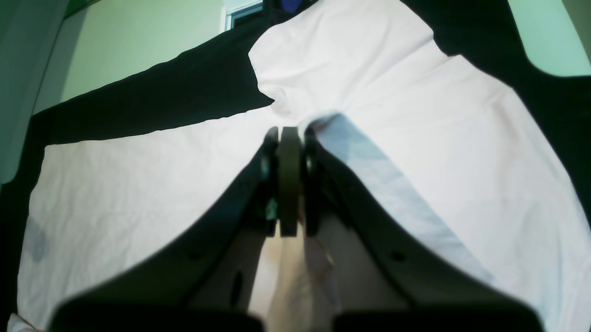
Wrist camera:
What's the distance from my viewpoint to the surface at [561, 111]? Tell me briefly. Roughly 21.8 cm.
Need depth of the surface at [289, 170] from the camera. Answer in a sentence. It's roughly 9.3 cm from the lens.
Estimate how far from the lens the surface at [555, 281] is. Tell me briefly. Maybe 18.6 cm.
Find which of the surface at [447, 237] and the surface at [327, 111] lies farther from the camera. Answer in a sentence. The surface at [327, 111] is deeper.
What's the z-distance of the surface at [16, 266] from the camera? Tell me briefly. Estimated at 39.1 cm.
The surface at [241, 130]: less than 70 cm from camera? Reply YES or NO. YES
